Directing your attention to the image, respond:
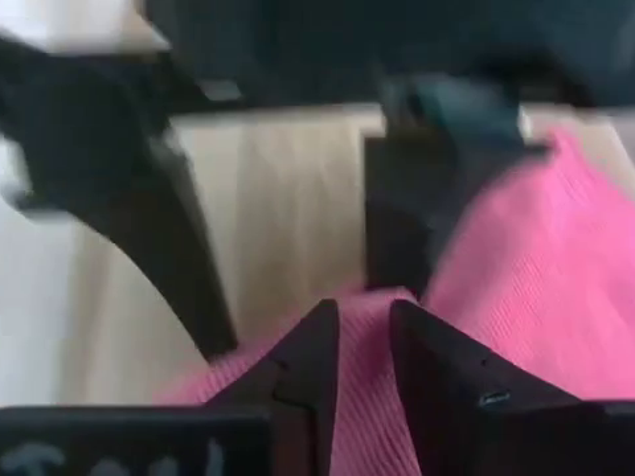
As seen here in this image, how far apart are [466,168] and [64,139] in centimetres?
9.0

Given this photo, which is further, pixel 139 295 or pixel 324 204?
pixel 324 204

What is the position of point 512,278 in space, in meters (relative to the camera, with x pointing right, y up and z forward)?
(0.072, -0.015, 0.158)

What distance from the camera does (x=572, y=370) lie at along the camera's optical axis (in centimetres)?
14.6

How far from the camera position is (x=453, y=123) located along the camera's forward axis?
115 millimetres

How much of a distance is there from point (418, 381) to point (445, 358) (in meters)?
0.015

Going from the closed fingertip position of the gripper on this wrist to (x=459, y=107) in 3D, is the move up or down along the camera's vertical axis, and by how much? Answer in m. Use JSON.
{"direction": "up", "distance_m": 0.054}

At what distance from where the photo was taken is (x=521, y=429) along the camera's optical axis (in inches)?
1.96

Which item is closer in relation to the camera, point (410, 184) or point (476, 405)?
point (476, 405)

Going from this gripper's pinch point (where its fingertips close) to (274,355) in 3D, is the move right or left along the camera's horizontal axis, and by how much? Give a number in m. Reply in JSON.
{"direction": "left", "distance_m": 0.020}

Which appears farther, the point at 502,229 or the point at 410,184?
the point at 502,229

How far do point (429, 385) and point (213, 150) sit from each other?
132 millimetres

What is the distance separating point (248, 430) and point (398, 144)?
10.3cm

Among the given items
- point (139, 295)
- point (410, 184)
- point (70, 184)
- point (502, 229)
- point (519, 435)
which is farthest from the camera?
point (502, 229)

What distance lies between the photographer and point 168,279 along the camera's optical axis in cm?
10.4

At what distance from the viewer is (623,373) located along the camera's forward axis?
14.7 cm

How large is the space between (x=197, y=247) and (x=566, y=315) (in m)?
0.134

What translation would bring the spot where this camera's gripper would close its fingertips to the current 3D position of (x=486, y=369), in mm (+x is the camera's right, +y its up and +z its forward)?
(14, -2, -41)

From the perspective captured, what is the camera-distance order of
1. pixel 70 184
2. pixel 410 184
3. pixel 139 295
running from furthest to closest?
1. pixel 139 295
2. pixel 410 184
3. pixel 70 184

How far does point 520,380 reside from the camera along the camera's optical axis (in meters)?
0.064

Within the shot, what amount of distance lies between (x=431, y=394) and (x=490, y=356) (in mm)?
13

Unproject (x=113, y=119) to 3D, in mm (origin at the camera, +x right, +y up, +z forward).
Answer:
(-39, 22, 82)

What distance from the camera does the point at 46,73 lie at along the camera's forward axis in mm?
75

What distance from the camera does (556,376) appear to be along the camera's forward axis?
0.473ft

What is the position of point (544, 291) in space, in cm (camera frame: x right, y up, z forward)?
(8.4, -2.0, 15.8)

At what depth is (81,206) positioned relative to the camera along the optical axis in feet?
0.288

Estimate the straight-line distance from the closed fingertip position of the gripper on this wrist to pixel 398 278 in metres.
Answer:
0.025
